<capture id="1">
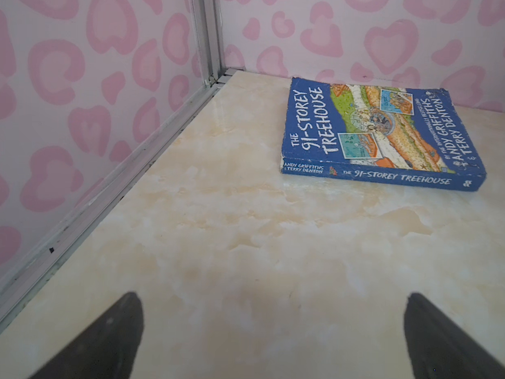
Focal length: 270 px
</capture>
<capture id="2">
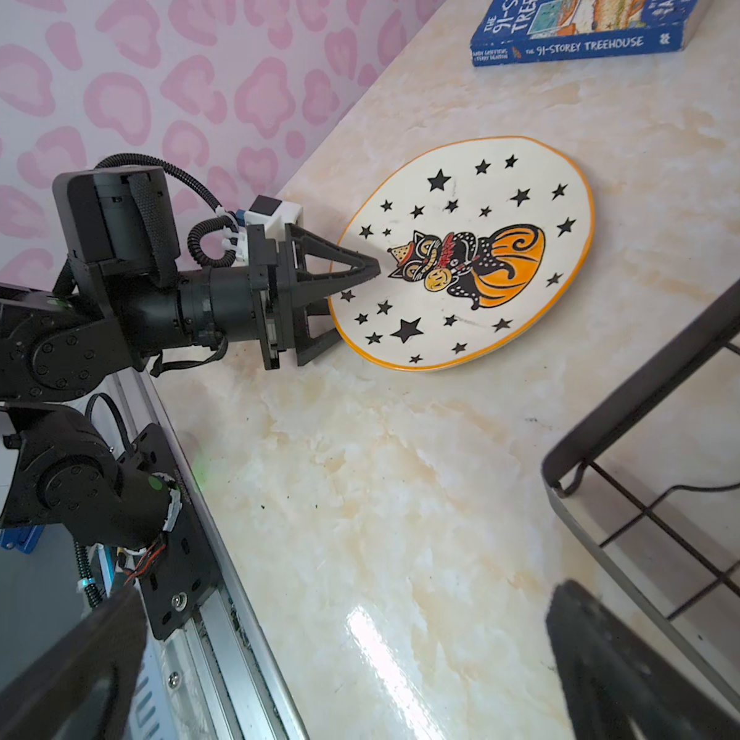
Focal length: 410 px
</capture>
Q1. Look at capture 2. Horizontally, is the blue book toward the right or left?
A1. right

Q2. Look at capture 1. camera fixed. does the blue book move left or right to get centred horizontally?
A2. left

